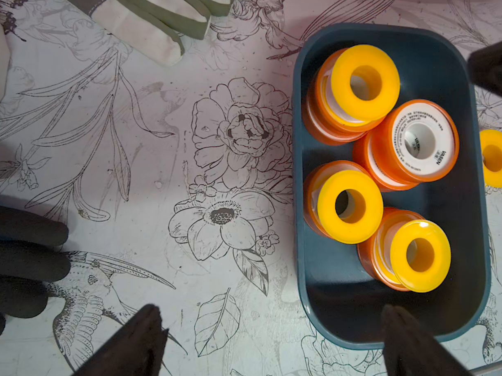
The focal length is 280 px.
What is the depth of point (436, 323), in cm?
23.6
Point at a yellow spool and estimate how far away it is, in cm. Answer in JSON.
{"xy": [500, 152], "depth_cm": 29.6}
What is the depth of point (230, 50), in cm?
29.0
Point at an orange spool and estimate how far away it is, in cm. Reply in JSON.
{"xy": [415, 145], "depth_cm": 27.5}
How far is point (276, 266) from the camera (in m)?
0.273
